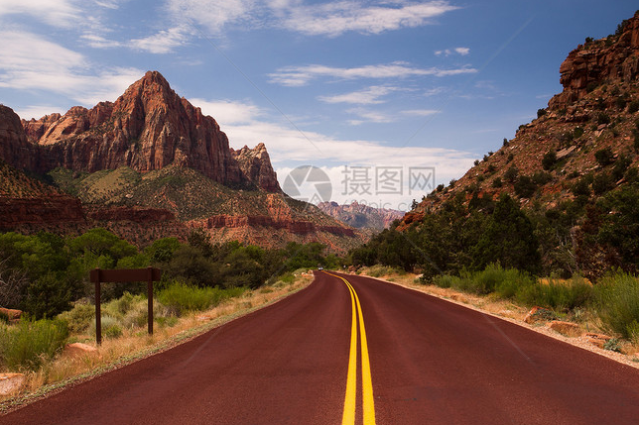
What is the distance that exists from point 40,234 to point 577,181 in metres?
69.0

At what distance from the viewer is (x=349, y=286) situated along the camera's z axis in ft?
122

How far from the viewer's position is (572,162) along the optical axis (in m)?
50.8

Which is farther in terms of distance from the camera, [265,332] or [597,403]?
[265,332]

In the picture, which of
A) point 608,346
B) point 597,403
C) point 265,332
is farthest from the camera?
point 265,332

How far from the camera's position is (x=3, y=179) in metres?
77.7

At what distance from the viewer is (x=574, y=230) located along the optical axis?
31.5 meters

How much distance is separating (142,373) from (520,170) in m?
59.7

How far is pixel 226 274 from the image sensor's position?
39.2 metres

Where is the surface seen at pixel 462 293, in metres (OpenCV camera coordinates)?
(8.23, 4.63, 23.97)

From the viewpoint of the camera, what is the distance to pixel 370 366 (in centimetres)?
790

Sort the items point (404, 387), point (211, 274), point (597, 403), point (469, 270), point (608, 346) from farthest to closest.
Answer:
point (211, 274) → point (469, 270) → point (608, 346) → point (404, 387) → point (597, 403)

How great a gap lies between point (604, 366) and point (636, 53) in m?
71.7

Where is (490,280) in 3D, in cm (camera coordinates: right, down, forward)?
(913, 363, 2213)

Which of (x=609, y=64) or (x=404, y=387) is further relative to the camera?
(x=609, y=64)

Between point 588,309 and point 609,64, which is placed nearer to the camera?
point 588,309

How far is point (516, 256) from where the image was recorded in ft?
78.8

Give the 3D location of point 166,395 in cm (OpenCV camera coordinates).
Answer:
(-214, 259, 645)

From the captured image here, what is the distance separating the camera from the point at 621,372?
21.8 feet

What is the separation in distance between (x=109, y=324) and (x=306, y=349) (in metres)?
11.1

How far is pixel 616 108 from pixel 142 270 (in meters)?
64.2

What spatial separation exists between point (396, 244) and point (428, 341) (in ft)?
150

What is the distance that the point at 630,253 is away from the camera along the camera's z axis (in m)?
15.7
